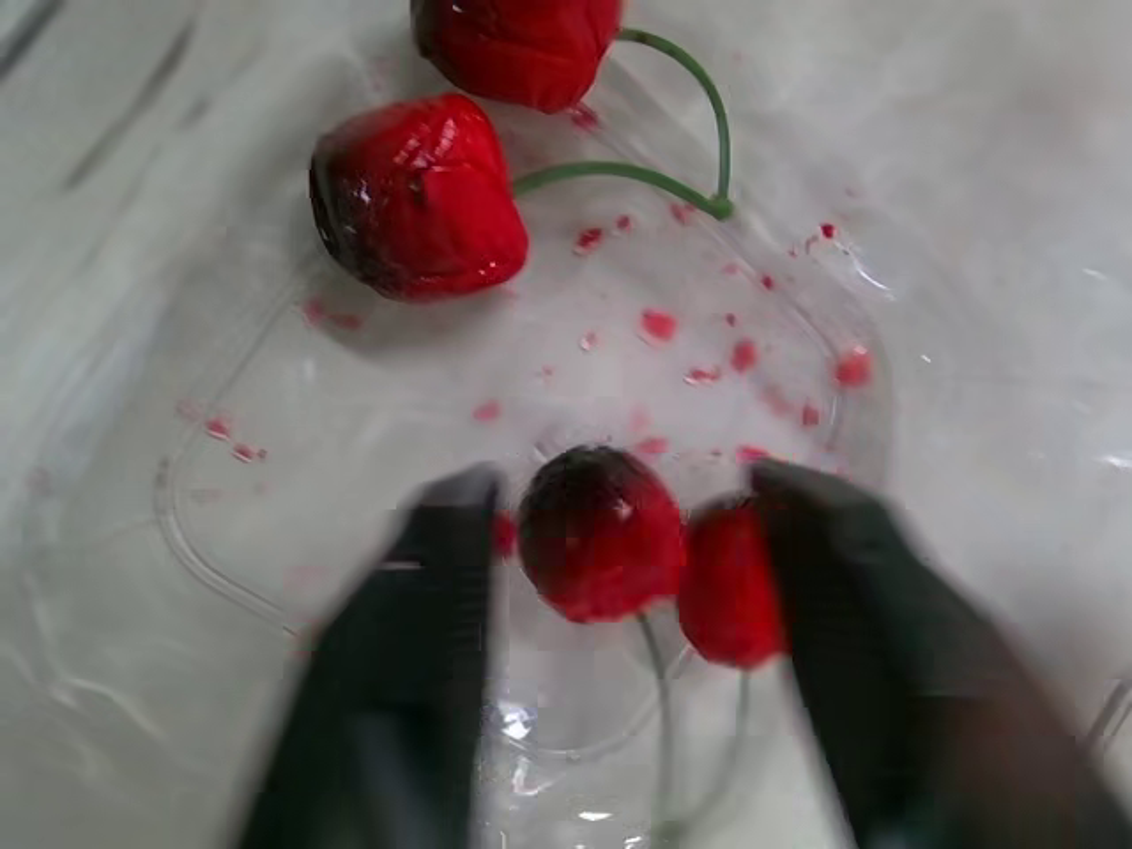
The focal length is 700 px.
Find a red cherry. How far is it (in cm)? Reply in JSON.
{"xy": [598, 517], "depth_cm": 9.9}
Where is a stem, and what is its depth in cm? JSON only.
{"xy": [639, 36], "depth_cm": 12.3}
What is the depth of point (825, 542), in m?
0.077
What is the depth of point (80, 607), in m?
0.108
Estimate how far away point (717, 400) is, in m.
0.135
